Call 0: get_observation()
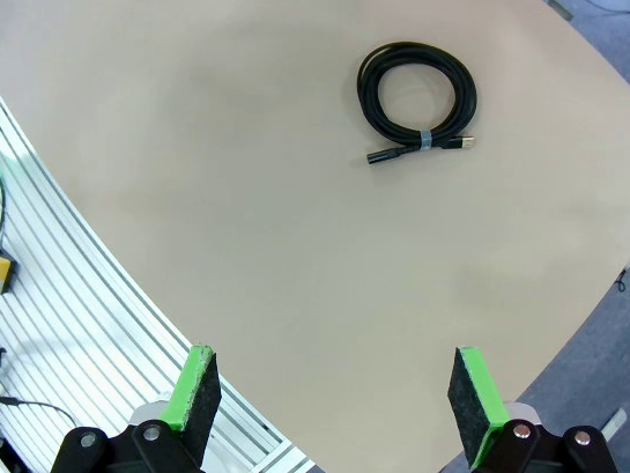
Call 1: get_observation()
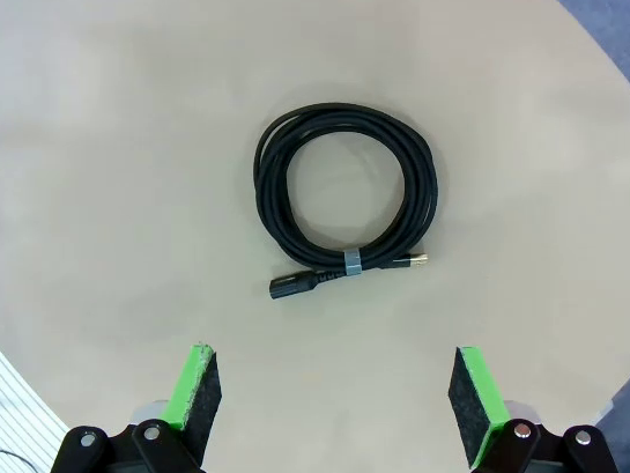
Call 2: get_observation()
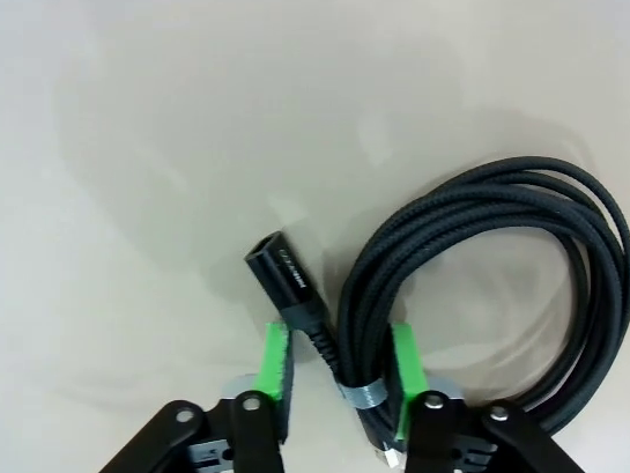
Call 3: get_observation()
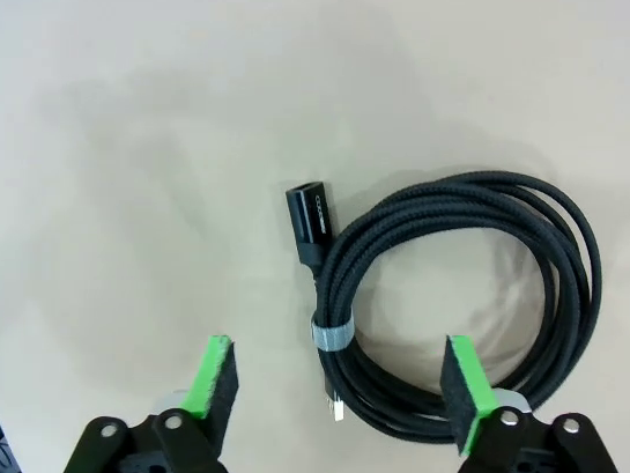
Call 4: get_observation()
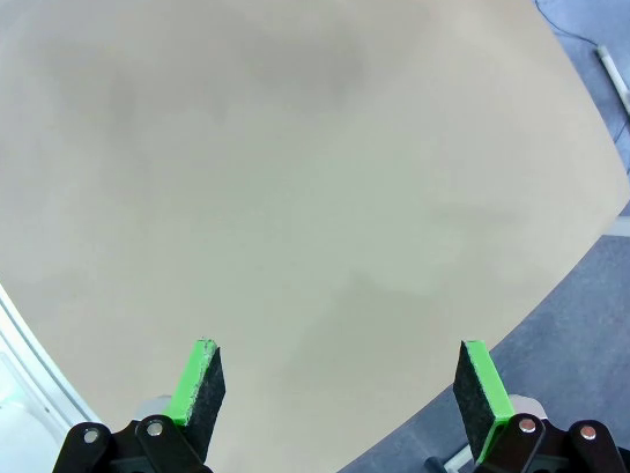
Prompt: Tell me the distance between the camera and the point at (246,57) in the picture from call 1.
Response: 290 mm

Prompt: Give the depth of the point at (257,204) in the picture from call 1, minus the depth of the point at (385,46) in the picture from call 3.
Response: 143 mm

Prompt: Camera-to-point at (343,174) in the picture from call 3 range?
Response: 165 mm

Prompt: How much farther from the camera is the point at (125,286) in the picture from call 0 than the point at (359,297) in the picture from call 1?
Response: 305 mm

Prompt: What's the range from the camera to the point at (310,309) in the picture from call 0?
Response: 431 mm

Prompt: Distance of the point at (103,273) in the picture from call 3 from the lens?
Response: 204 mm

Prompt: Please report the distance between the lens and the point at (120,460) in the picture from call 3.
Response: 84 mm

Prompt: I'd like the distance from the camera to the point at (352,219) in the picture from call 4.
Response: 347 mm

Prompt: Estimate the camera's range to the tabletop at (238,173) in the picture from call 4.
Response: 330 mm

